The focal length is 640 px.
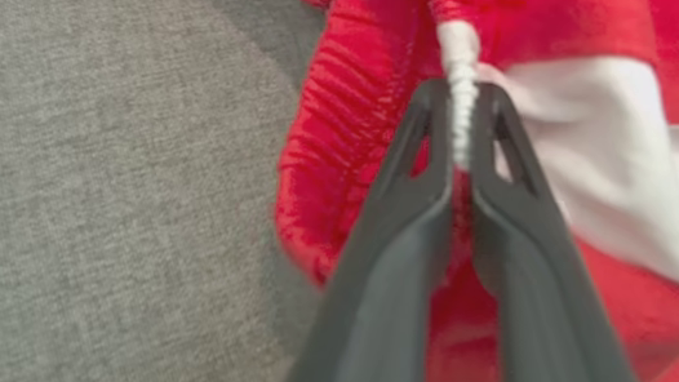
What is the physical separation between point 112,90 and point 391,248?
89 millimetres

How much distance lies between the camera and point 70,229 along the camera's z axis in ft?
0.418

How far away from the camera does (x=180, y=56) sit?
143 mm

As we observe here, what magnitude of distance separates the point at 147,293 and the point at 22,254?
2.3 centimetres

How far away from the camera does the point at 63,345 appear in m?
0.122

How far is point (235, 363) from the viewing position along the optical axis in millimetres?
126

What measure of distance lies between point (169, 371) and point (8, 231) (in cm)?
3.8

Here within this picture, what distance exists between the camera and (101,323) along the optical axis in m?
0.124

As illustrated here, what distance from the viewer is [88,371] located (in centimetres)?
12.1

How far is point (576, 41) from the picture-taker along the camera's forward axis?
8.7 cm

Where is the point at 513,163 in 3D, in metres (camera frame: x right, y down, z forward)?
(0.023, -0.004, 0.083)

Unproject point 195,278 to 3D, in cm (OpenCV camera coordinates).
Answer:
(-2.6, 1.6, 12.9)

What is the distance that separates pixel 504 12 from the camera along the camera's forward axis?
0.093 m

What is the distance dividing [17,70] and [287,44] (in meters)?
0.055

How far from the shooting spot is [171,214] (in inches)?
5.18

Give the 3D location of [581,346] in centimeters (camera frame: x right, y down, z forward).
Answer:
(2.3, 1.5, 6.1)

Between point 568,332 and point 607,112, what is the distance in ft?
0.122
